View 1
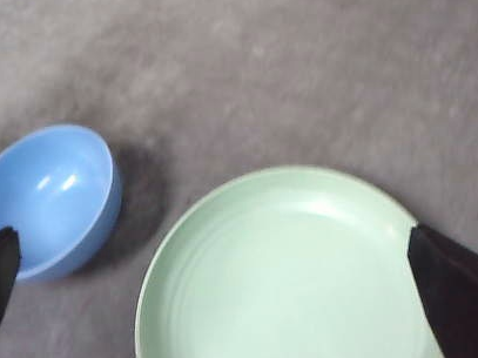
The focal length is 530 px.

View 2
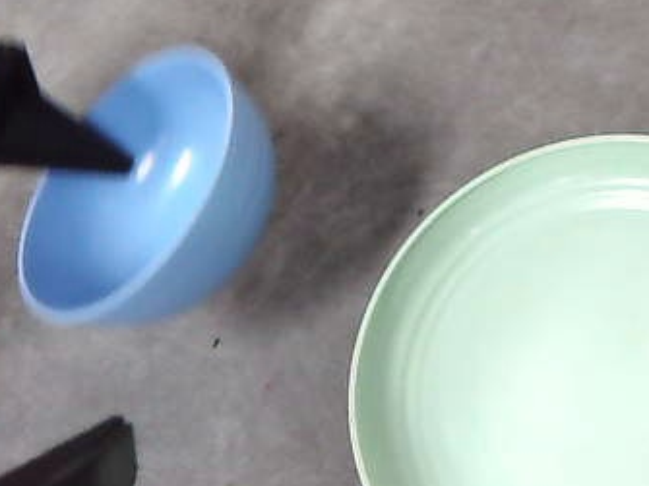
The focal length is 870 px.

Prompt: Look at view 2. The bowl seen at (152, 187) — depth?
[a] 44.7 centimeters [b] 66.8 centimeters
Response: a

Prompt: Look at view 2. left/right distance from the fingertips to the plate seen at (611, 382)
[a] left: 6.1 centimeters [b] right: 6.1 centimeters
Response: b

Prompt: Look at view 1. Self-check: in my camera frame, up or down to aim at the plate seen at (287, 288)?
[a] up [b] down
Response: b

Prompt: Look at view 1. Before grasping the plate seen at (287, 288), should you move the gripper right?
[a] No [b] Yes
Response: b

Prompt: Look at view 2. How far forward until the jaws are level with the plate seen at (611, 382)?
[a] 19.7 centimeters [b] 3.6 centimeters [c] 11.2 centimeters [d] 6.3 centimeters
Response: a

